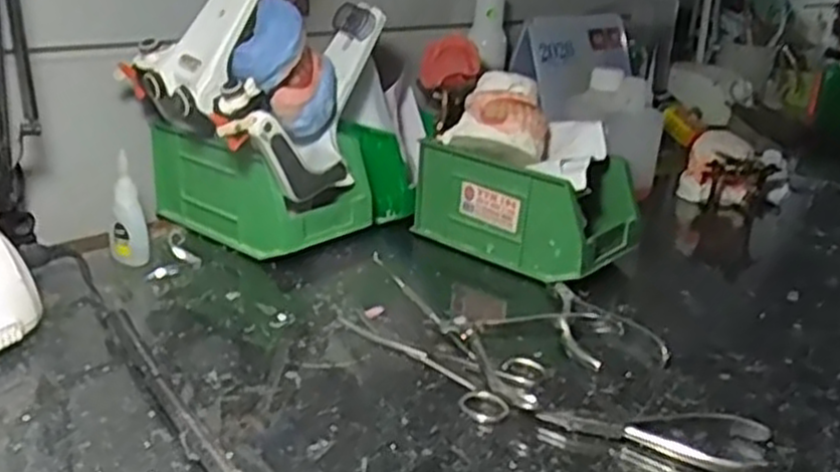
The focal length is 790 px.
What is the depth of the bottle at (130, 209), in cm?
59.1
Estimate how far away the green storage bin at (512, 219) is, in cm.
67.4
